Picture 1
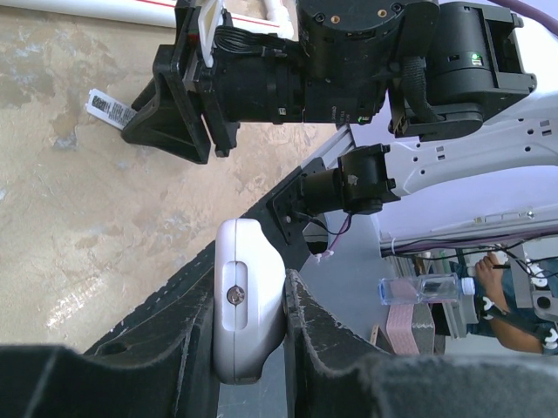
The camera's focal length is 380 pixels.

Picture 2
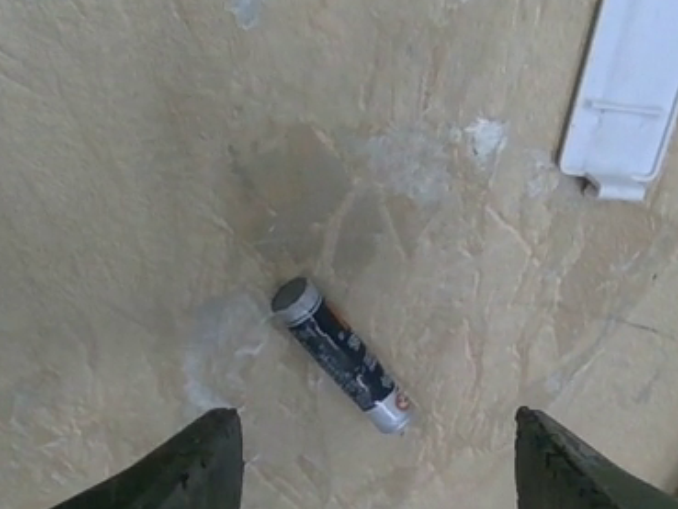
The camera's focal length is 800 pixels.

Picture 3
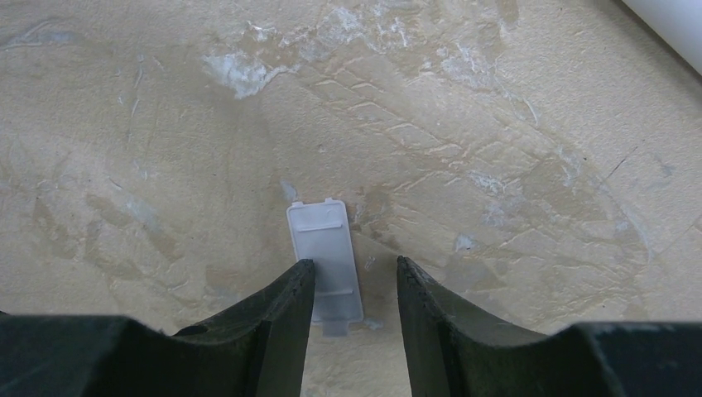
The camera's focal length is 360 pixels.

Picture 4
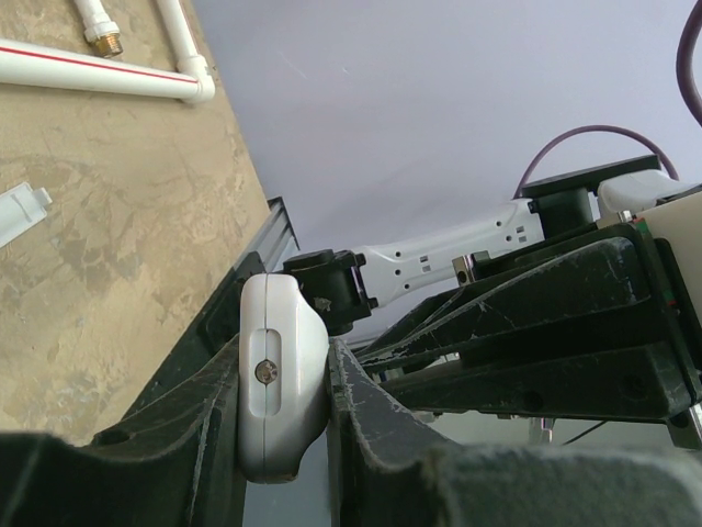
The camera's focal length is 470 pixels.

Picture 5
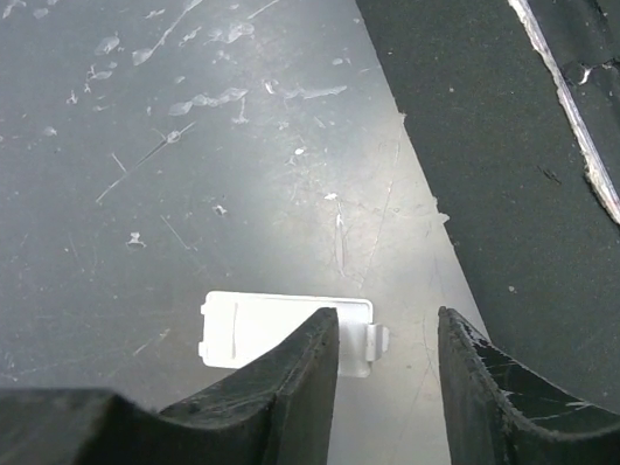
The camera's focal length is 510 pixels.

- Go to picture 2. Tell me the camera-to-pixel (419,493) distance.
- approximately 20 centimeters
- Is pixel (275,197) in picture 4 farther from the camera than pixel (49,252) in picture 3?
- yes
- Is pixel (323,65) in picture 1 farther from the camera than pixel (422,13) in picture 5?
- yes
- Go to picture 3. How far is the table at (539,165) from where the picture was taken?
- approximately 14 centimeters
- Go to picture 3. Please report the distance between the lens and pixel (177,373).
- approximately 4 centimeters
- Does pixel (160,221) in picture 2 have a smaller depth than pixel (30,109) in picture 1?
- yes
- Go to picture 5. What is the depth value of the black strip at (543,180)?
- approximately 14 centimeters
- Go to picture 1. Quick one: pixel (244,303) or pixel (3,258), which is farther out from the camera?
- pixel (3,258)
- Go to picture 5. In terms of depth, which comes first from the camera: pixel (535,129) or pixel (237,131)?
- pixel (535,129)
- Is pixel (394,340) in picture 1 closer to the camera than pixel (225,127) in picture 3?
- no
